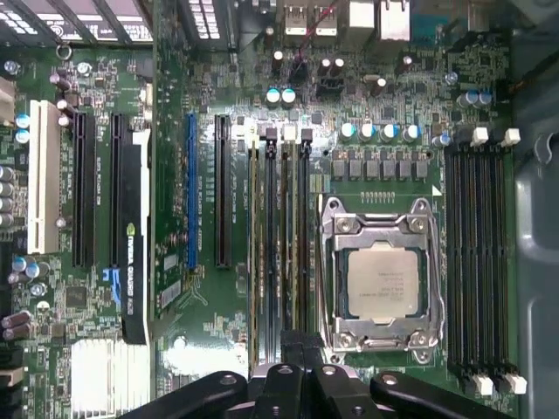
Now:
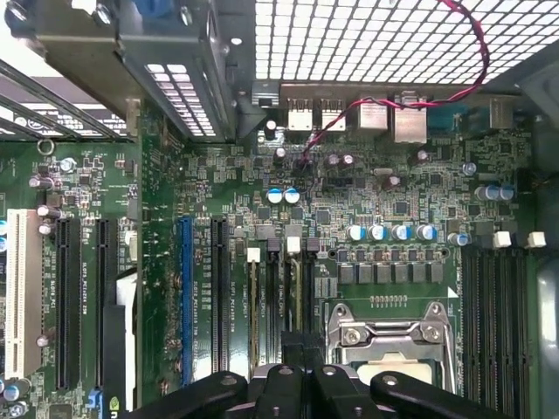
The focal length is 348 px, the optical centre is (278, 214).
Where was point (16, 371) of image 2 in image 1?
[37, 247]
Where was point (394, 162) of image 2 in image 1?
[382, 72]
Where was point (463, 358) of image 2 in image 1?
[446, 250]
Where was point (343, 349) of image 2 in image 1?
[336, 237]
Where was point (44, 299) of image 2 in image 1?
[62, 191]
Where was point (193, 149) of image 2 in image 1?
[198, 57]
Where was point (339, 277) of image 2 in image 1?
[332, 172]
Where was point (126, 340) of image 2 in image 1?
[141, 174]
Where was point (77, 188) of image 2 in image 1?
[92, 90]
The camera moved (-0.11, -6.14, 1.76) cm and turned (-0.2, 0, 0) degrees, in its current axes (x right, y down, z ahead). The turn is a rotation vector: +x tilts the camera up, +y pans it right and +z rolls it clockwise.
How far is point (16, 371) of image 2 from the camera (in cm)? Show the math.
Match in image 1: (37, 247)
Lens distortion: small
Corrected for the turn = (37, 247) rotated by (0.2, 0, 0) degrees = (37, 246)
Disparity in y = 246 - 371 = -125 px
Pixels from centre = 246 - 214 = 32 px
Depth = (focal length * move down - pixels from centre * move ahead) / disparity = (348 * (-6.14) - 32 * 1.76) / (-125) = (-2136.72 - 56.32) / (-125) = -2193.04 / (-125) = 17.5 cm
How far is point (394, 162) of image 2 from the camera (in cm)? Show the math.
Match in image 1: (382, 72)
Lens distortion: small
Corrected for the turn = (382, 72) rotated by (0.2, 0, 0) degrees = (382, 71)
Disparity in y = 71 - 162 = -91 px
Pixels from centre = 71 - 214 = -143 px
Depth = (focal length * move down - pixels from centre * move ahead) / disparity = (348 * (-6.14) - (-143) * 1.76) / (-91) = (-2136.72 - (-251.68)) / (-91) = -1885.04 / (-91) = 20.7 cm
